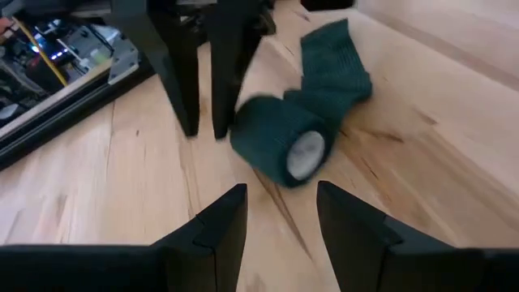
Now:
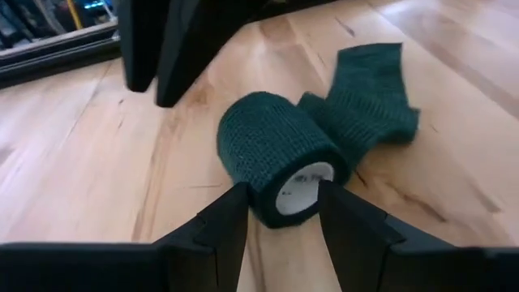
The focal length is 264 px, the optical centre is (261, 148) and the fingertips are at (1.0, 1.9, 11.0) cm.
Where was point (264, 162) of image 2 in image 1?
[270, 147]
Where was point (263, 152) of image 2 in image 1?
[266, 141]
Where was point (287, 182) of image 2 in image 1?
[290, 154]
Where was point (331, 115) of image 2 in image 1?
[309, 94]
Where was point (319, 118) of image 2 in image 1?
[301, 100]
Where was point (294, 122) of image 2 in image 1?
[284, 112]
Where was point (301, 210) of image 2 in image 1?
[308, 172]
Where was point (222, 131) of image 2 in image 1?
[234, 134]
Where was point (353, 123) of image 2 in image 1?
[327, 97]
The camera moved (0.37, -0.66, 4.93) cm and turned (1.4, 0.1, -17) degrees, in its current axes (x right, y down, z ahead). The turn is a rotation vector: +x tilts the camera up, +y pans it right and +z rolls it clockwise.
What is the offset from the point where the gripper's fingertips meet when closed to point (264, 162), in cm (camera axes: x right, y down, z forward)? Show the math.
Match in image 1: (270, 147)
Lens distortion: small
Corrected for the turn = (270, 147) rotated by (-1.4, -0.1, 17) degrees = (268, 156)
Shift in y = 156 - 162 = -6 px, too small to triangulate
Estimated depth ≈ 11.0 cm
Right of the camera = (x - centre x) × depth / focal length = (264 - 261) × 11.0 / 264 = 0.1 cm
Down from the camera = (y - centre y) × depth / focal length = (162 - 148) × 11.0 / 264 = 0.6 cm
From the fingertips = (right, down, depth) - fingertips = (0.1, 0.6, 11.0) - (1.0, 1.9, 11.0) = (-0.9, -1.3, 0.0) cm
Would closing now pinch that exact spot? maybe
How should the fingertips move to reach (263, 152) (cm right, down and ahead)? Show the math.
Match in image 1: (266, 141)
Lens distortion: small
Corrected for the turn = (266, 141) rotated by (-1.4, -0.1, 17) degrees = (266, 149)
Shift in x = 266 - 263 = 3 px, too small to triangulate
Estimated depth ≈ 11.3 cm
Right of the camera = (x - centre x) × depth / focal length = (263 - 261) × 11.3 / 264 = 0.1 cm
Down from the camera = (y - centre y) × depth / focal length = (152 - 148) × 11.3 / 264 = 0.2 cm
From the fingertips = (right, down, depth) - fingertips = (0.1, 0.2, 11.3) - (1.0, 1.9, 11.0) = (-0.9, -1.7, 0.3) cm
Would closing now pinch that exact spot? maybe
